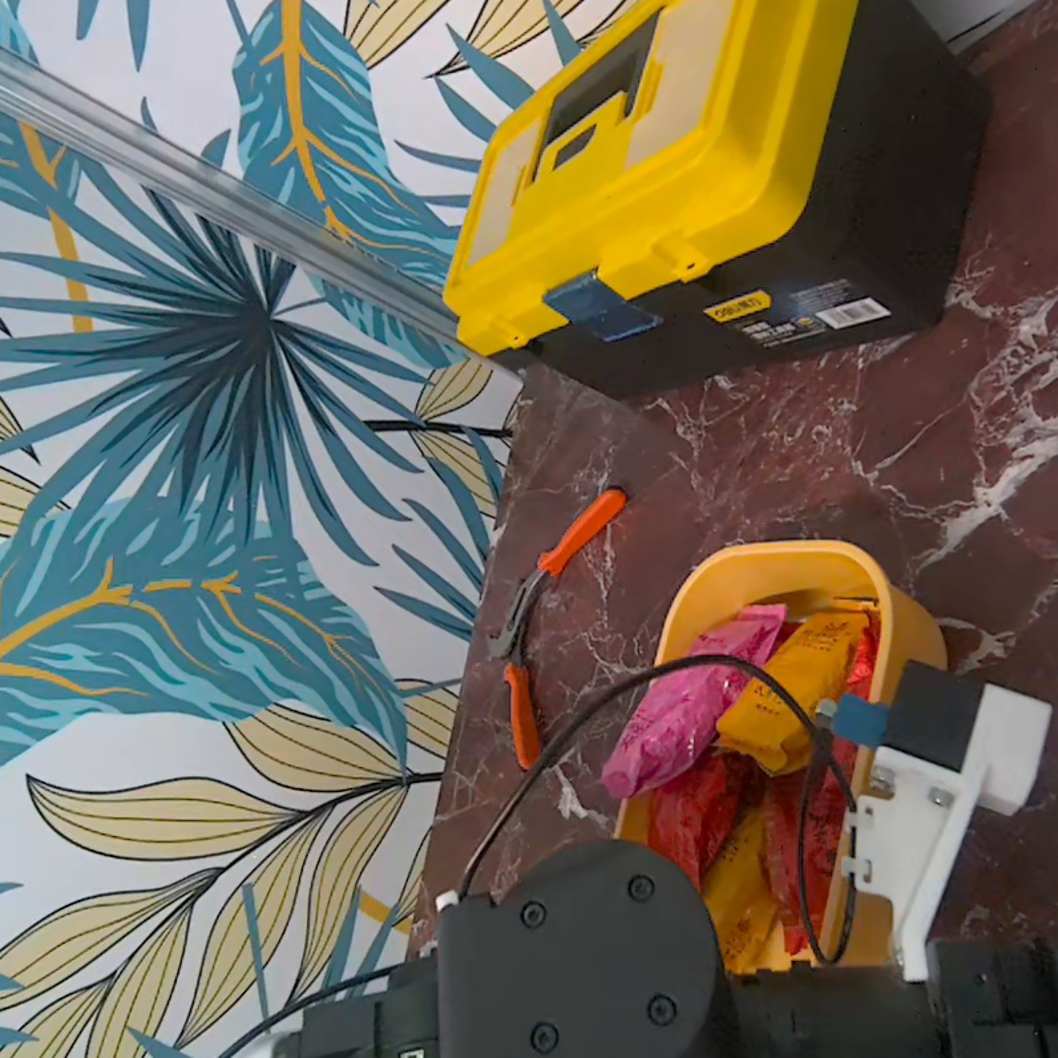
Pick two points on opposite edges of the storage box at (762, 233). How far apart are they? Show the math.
Real span ≈ 24.3 cm
Edges: (595, 41), (858, 342)
Apparent span = sqrt((858 - 595)^2 + (342 - 41)^2) = 400 px
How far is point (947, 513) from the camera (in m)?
0.476
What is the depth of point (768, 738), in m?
0.440
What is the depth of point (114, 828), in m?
0.763
